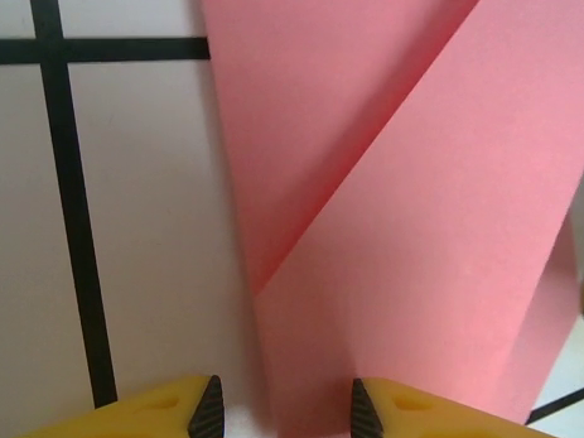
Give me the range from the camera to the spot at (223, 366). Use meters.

0.097 meters.

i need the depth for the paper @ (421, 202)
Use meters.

0.102 meters.

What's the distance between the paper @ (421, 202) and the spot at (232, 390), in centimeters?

5.3 centimeters.

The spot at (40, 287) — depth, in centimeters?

8.0 centimeters.

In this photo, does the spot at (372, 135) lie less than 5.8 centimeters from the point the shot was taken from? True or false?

False.

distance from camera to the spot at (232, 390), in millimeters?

99 millimeters.

